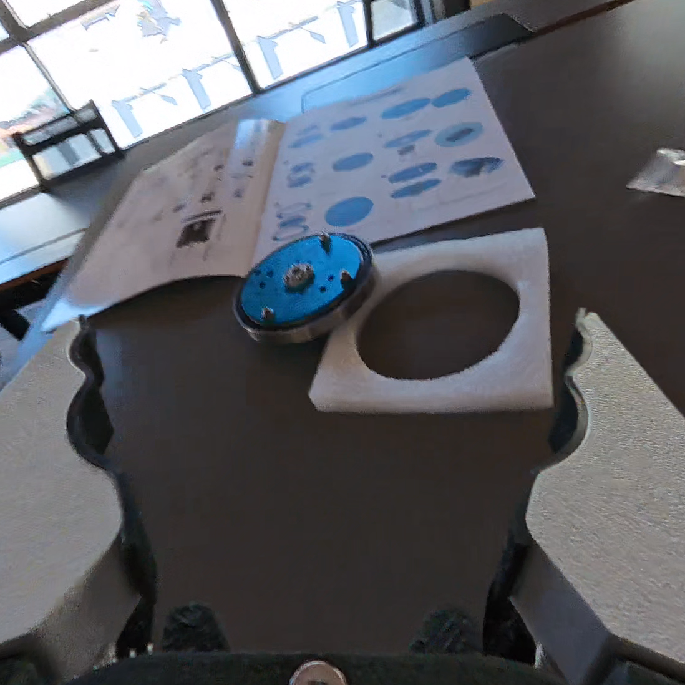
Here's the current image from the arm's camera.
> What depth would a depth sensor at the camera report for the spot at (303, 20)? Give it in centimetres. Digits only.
322
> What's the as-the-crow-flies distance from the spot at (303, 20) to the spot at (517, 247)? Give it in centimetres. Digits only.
357
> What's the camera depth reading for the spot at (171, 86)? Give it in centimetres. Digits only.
340
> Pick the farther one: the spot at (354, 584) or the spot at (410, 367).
spot at (410, 367)
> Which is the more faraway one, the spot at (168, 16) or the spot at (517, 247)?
spot at (168, 16)
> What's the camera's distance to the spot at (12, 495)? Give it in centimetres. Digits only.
7
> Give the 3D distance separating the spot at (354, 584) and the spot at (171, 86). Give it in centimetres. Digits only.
387
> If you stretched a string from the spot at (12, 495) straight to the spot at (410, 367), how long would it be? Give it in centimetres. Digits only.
21
